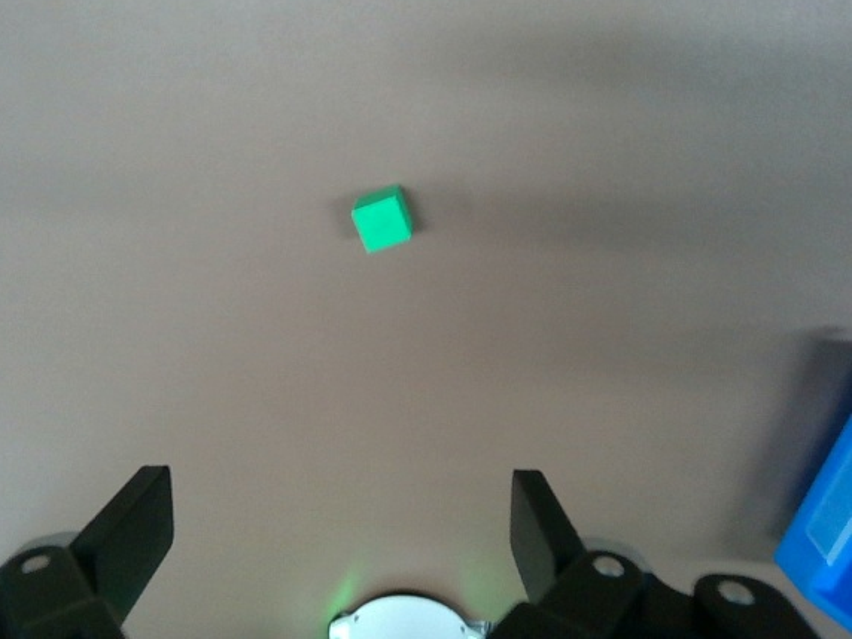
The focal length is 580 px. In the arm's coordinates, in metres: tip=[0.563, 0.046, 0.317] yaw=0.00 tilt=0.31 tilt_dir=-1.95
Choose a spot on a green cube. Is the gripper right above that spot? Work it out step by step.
Green cube: at (380, 213)
Where the gripper would land: (409, 231)
Offset right in the picture ≈ -0.021 m
Offset up in the picture ≈ 0.013 m
Picture right, in the arm's axes = (cos(yaw), sin(yaw)) = (cos(0.00), sin(0.00)) = (1.000, 0.000)
Picture up, in the arm's axes = (-sin(yaw), cos(yaw)) = (0.000, 1.000)
Move = offset right × picture right + offset up × picture up = -0.021 × (1.000, 0.000) + 0.013 × (0.000, 1.000) = (-0.021, 0.013) m
New position = tip + move = (0.563, 0.046) + (-0.021, 0.013) = (0.542, 0.059) m
Distance to move = √((-0.021)² + 0.013²) = 0.025 m
Lined up (within 0.02 m)? 0.025 ≥ 0.02, so no
